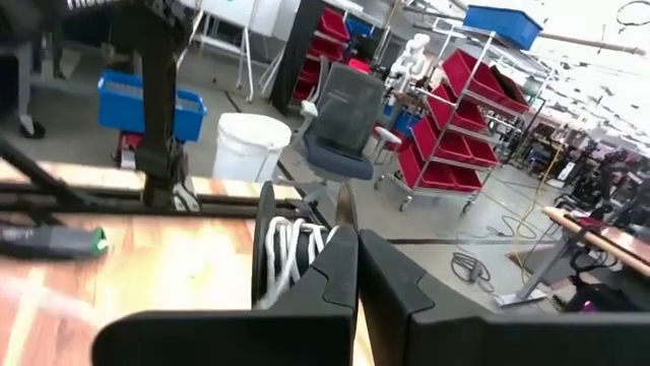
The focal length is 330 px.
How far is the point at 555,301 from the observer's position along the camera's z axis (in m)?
2.78

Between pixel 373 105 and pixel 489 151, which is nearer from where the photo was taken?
pixel 373 105

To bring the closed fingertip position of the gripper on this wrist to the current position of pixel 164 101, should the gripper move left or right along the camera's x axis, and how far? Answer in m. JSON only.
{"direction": "left", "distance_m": 0.274}

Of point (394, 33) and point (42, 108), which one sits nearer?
point (42, 108)

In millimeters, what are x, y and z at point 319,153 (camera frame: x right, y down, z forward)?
(-48, -223, 2290)

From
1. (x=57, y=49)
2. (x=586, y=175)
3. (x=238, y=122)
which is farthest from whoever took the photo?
(x=586, y=175)

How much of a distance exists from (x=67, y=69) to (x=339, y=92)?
2049 millimetres

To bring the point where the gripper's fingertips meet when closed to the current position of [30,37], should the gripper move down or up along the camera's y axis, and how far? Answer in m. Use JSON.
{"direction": "up", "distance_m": 0.139}

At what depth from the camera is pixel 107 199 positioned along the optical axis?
2.097ft

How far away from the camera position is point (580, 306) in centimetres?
207.0

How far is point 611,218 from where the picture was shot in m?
2.31

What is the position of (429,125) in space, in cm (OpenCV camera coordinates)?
(101.3, -58.7, 323.9)

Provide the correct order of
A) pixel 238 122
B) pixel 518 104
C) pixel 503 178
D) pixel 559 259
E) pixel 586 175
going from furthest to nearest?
pixel 503 178
pixel 586 175
pixel 518 104
pixel 559 259
pixel 238 122

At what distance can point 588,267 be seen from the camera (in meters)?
2.12

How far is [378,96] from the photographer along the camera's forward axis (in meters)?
2.57

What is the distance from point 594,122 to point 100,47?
19.605ft

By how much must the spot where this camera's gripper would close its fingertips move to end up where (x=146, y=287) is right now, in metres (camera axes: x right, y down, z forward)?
(-0.296, 0.143, 0.410)

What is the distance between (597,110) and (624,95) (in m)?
0.31

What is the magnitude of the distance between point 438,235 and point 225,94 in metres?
3.39

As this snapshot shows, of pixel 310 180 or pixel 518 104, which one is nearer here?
pixel 310 180

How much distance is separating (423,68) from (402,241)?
1897 mm

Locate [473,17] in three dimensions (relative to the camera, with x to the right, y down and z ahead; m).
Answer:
(1.329, -1.507, 2.943)

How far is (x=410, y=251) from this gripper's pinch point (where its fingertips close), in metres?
2.68

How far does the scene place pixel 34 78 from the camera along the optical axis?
202.3 centimetres

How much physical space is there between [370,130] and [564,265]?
5.556 feet

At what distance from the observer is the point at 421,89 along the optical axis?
3369 millimetres

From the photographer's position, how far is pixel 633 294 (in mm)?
1893
